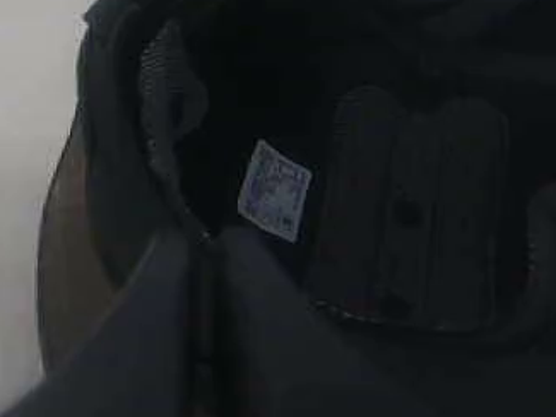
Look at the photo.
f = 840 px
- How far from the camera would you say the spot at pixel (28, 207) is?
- 40.4 centimeters
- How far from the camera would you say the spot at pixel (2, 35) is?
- 53.2 centimeters
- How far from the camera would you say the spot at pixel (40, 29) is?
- 54.3 centimeters
